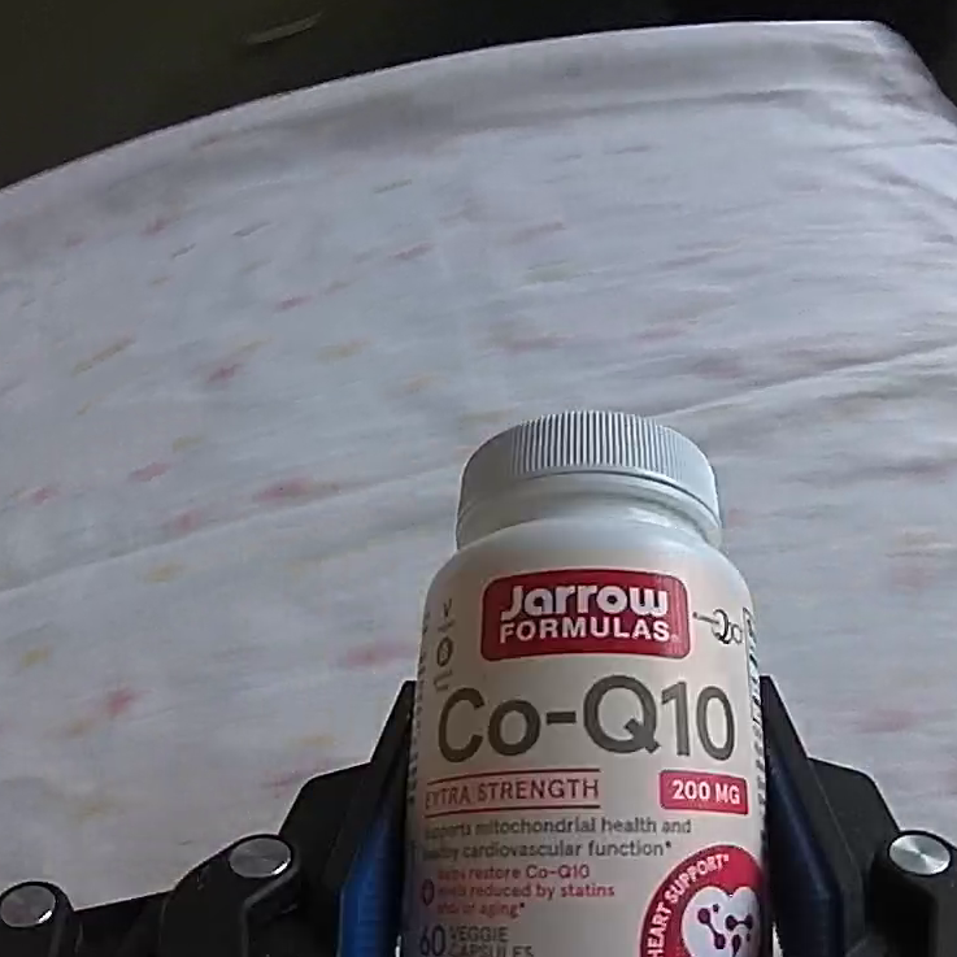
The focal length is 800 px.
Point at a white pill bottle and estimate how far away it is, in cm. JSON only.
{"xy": [586, 918], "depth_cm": 7.4}
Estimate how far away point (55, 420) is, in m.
0.233
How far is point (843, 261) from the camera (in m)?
0.282
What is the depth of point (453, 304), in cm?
26.2
